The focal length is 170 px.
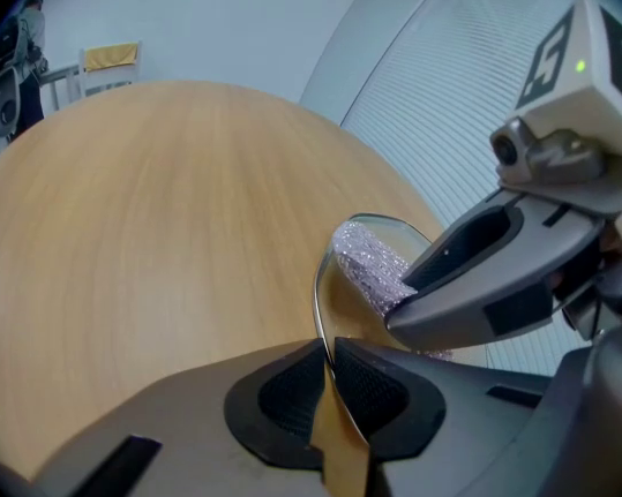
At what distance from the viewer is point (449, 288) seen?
0.225ft

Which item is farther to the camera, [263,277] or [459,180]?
[459,180]

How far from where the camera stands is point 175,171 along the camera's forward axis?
0.509 feet

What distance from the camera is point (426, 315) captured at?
0.071 meters

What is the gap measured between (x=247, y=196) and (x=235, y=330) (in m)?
0.129

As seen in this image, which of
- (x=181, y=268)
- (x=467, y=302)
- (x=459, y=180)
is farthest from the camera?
(x=459, y=180)

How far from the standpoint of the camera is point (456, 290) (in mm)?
64

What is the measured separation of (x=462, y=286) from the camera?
0.204 ft

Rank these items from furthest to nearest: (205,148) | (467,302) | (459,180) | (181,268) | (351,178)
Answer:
(459,180), (351,178), (205,148), (181,268), (467,302)

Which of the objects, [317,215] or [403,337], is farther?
[317,215]

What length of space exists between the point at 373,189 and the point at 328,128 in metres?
0.283

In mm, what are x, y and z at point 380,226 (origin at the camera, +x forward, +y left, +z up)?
(237, -99, 32)

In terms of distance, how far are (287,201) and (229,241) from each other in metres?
0.083

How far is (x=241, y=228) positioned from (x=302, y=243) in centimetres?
5.7

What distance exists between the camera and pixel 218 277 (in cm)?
11.8

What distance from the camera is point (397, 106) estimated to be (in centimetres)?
52.4

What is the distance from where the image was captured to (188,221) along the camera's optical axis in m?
0.132

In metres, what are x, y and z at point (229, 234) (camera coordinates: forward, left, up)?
(0.141, 0.069, 0.012)

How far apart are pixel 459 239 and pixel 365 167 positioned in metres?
0.329

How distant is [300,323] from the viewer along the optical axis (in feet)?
0.399

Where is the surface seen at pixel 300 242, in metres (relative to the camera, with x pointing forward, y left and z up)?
(0.165, 0.010, 0.006)

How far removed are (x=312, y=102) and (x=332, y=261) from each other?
5.114ft
